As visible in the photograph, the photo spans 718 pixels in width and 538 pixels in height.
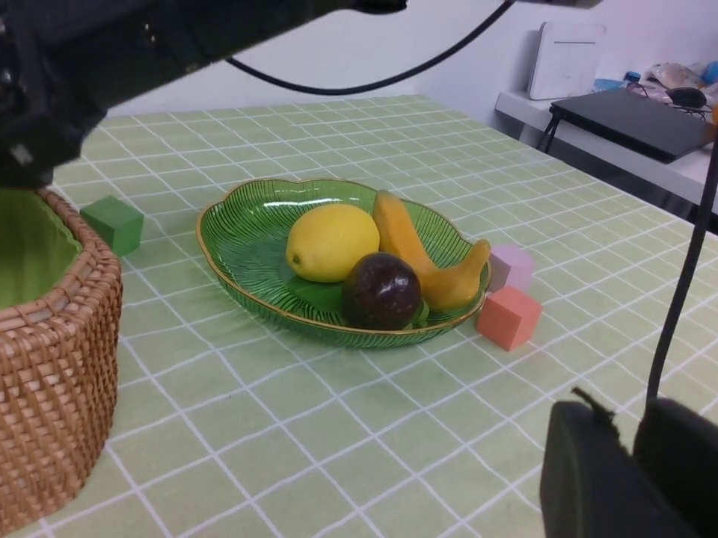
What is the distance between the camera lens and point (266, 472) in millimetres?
378

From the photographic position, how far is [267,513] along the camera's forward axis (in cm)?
35.4

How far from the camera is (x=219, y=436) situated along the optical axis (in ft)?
1.287

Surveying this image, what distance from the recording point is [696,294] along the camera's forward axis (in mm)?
719

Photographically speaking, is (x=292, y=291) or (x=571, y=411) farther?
(x=292, y=291)

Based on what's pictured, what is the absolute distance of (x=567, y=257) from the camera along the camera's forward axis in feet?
2.428

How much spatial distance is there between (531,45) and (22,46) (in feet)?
3.813

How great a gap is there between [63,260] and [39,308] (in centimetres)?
6.8

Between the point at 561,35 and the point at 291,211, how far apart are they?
873 millimetres

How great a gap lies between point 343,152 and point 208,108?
18.5 centimetres

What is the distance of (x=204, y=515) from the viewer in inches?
13.56

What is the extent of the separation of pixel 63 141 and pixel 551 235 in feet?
2.009

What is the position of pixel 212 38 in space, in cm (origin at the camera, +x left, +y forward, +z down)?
(6.0, 27.8, -9.4)

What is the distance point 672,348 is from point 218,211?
16.52 inches

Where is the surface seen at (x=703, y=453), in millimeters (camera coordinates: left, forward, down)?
(-49, 97, 27)

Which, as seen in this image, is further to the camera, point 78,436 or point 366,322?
point 366,322

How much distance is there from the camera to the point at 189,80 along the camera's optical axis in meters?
0.832

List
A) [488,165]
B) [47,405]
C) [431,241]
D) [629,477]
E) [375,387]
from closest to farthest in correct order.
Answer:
[629,477] < [47,405] < [375,387] < [431,241] < [488,165]

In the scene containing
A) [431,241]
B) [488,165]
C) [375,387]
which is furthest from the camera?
[488,165]

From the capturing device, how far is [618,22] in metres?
1.448

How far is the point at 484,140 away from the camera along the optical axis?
105.0 centimetres

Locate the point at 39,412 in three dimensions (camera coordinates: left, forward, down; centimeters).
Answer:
(13.9, 29.3, 6.2)

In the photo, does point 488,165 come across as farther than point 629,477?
Yes
